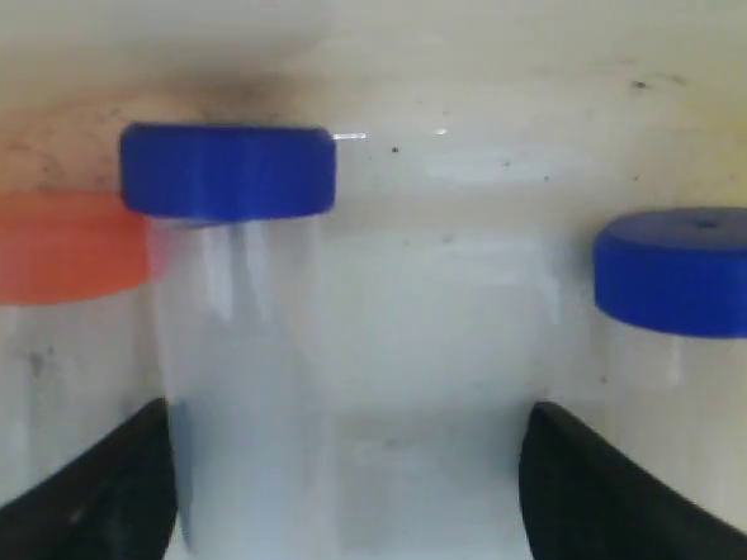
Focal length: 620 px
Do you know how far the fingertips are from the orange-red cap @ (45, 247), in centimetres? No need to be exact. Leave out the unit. 6
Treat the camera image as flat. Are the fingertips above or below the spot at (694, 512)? above
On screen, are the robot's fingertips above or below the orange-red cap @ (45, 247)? below
